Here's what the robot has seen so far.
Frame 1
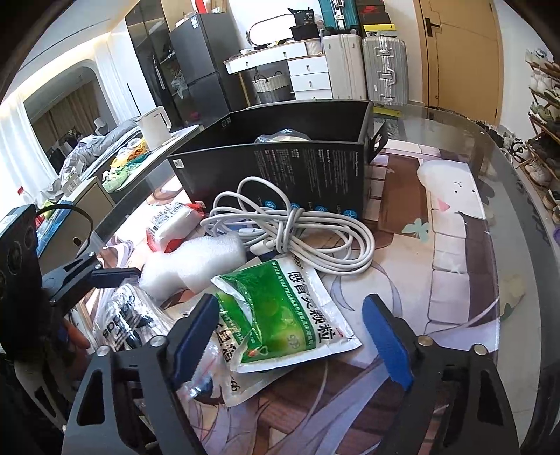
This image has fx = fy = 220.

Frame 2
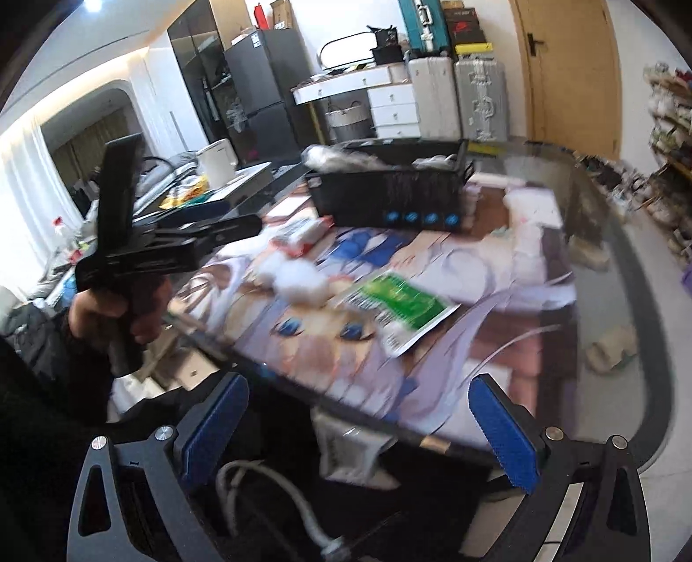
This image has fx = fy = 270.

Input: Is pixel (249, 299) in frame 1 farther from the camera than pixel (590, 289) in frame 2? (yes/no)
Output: no
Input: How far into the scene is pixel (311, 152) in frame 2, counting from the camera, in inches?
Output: 11.7 in
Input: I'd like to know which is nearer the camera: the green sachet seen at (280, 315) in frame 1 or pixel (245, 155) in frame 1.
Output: the green sachet seen at (280, 315) in frame 1
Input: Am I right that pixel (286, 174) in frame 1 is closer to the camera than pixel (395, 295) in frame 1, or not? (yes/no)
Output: no
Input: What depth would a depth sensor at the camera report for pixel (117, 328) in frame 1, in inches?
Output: 4.4 in
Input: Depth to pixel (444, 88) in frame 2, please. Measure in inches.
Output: 55.6 in
